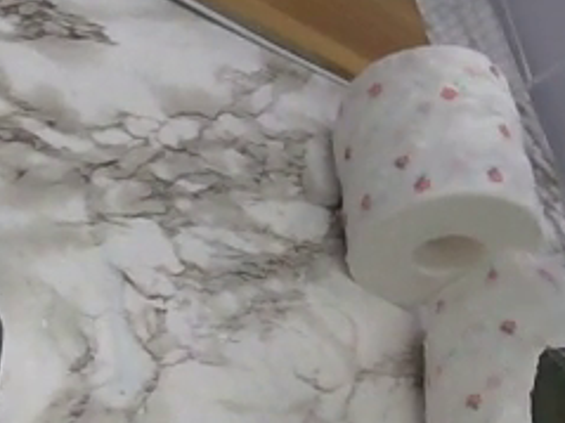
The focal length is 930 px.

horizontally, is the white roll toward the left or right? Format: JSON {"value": "right"}
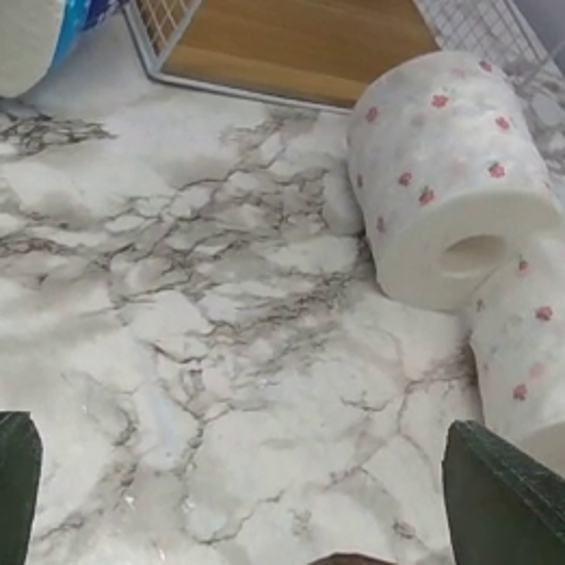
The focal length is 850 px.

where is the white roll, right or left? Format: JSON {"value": "right"}
